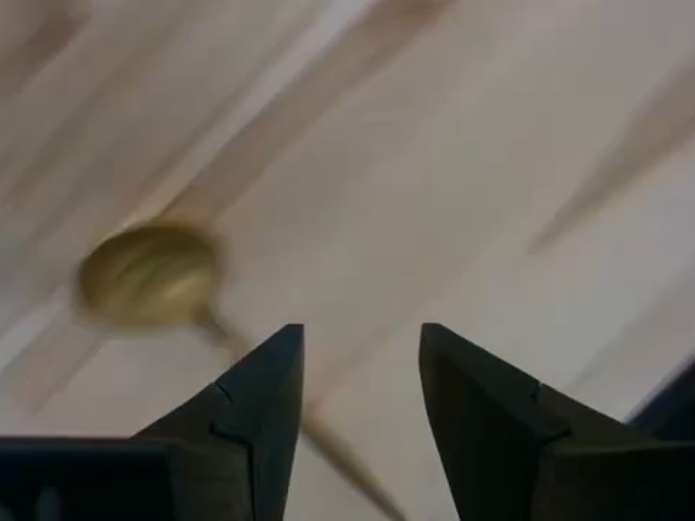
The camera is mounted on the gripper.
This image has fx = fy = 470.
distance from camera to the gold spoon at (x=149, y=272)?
Close to 0.134 m.
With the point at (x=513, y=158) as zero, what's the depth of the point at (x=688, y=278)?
0.054 m farther.
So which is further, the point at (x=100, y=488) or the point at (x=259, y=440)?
The point at (x=259, y=440), by depth.
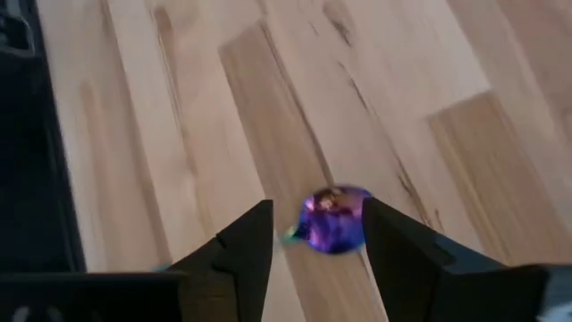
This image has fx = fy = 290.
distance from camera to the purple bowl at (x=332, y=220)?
Close to 0.147 m.
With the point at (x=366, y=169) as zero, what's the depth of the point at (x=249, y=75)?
0.033 m farther.
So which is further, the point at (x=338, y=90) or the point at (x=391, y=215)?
The point at (x=338, y=90), by depth.
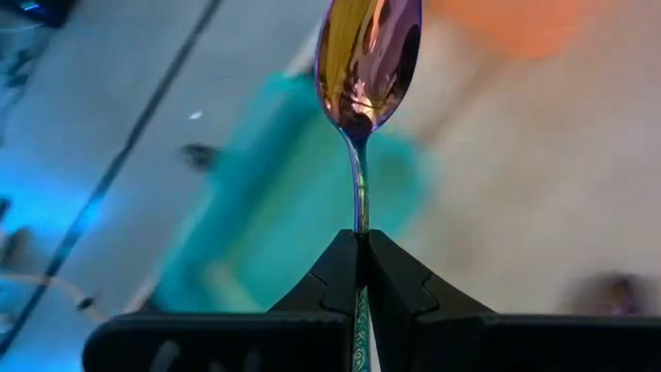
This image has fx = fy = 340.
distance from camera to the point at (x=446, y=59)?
Close to 0.239 m.
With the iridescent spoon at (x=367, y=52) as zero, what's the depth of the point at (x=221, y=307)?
0.179 m farther.
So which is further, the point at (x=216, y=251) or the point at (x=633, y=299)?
The point at (x=216, y=251), by depth.
